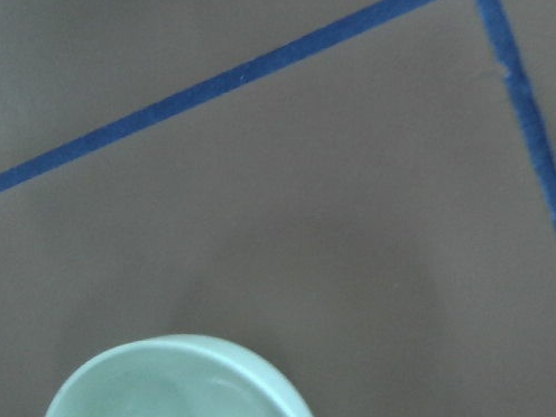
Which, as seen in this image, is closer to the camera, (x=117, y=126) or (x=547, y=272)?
(x=547, y=272)

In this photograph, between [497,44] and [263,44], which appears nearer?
[497,44]

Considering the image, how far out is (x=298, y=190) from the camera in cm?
25.1

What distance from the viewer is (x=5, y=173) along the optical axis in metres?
0.299

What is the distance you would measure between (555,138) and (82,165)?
23.4 centimetres

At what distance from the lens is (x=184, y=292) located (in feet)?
0.897

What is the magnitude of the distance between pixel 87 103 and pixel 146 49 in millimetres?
45

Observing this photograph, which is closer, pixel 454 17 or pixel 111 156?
pixel 454 17

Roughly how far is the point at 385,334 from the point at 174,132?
14.4cm

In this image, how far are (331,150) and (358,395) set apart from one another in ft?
0.388

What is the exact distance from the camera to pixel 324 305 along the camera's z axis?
25.3 centimetres

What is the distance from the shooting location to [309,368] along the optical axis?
258 mm

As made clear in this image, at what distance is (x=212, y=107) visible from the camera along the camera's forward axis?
0.259m

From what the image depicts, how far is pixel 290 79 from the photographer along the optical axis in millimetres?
246

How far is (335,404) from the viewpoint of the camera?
25.6cm

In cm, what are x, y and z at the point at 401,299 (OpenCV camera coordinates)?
(5.8, 4.2, 24.2)

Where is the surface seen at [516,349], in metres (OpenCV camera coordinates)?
(0.105, 0.062, 0.230)

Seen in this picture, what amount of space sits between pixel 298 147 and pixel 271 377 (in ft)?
0.344

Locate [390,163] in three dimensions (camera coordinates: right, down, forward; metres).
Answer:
(0.052, -0.021, 0.237)

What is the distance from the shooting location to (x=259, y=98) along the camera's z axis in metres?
0.251

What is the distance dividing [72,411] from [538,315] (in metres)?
0.212

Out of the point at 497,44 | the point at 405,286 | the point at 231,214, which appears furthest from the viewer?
the point at 231,214

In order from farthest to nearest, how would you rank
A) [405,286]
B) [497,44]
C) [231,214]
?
[231,214] > [405,286] > [497,44]
